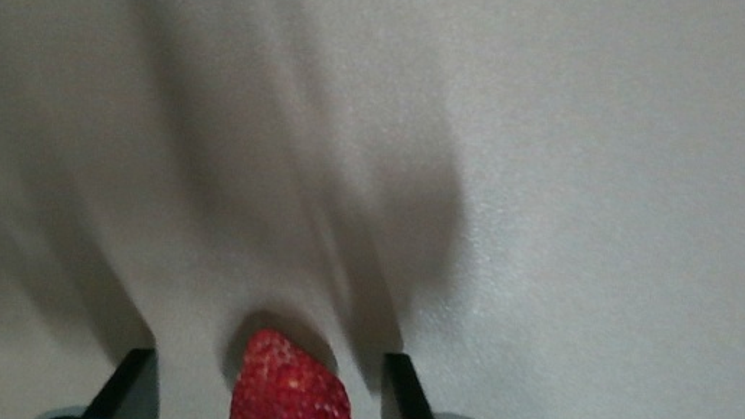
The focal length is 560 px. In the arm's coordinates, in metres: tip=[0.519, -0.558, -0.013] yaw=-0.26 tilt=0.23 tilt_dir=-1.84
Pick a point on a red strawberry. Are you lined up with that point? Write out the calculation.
Red strawberry: at (288, 418)
Going straight down, the gripper lands at: (269, 398)
Error right in the image ≈ 0.007 m
Error up in the image ≈ 0.016 m, after correcting for the viewing angle (in raw pixels, the point is below the landing spot)
Image right, in the arm's axes = (cos(yaw), sin(yaw)) = (cos(-0.26), sin(-0.26)) = (0.966, -0.257)
Image up, in the arm's axes = (-sin(yaw), cos(yaw)) = (0.257, 0.966)
Move = error right × image right + error up × image up = 0.007 × (0.966, -0.257) + 0.016 × (0.257, 0.966) = (0.011, 0.014) m
Goal = tip + move = (0.519, -0.558) + (0.011, 0.014) = (0.530, -0.544) m
Distance to move = √(0.011² + 0.014²) = 0.018 m
Lined up (within 0.02 m)? 0.018 < 0.02, so yes
